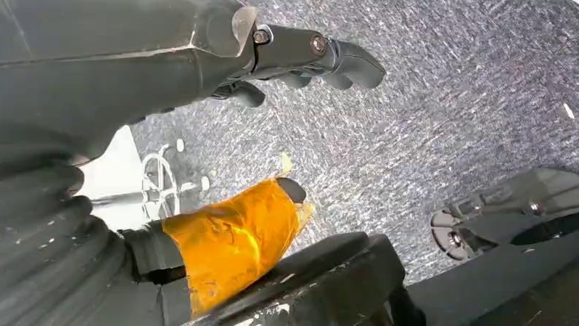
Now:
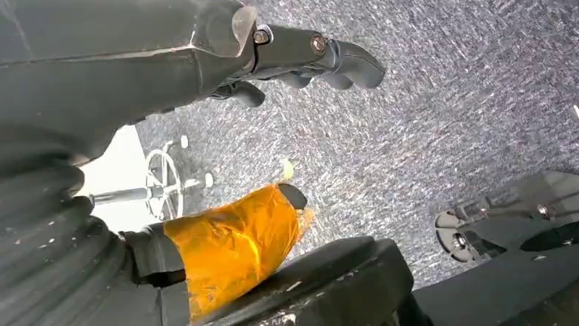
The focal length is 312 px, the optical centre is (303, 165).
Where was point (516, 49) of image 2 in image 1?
[506, 50]
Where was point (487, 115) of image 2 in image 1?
[480, 115]
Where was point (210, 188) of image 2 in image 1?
[206, 191]
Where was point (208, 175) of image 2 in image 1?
[204, 178]
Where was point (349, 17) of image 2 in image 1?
[342, 20]
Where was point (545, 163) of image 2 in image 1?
[537, 160]
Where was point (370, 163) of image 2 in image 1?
[365, 163]
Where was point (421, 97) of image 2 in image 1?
[415, 98]
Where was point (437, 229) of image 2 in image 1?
[433, 228]
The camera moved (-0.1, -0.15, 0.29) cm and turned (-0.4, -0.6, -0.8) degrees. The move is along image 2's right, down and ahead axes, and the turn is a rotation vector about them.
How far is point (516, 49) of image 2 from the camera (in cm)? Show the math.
In image 1: (506, 50)
Lens distortion: small
With the camera's turn undone = (506, 50) rotated by (0.4, 0.6, 0.8) degrees = (513, 50)
Shift in x = 513 - 516 = -3 px, too small to triangulate
Estimated depth ≈ 39.8 cm
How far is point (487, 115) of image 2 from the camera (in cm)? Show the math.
In image 1: (480, 115)
Lens distortion: small
With the camera's turn undone = (480, 115) rotated by (0.4, 0.6, 0.8) degrees = (485, 115)
Shift in x = 485 - 487 = -2 px, too small to triangulate
Estimated depth ≈ 41.8 cm
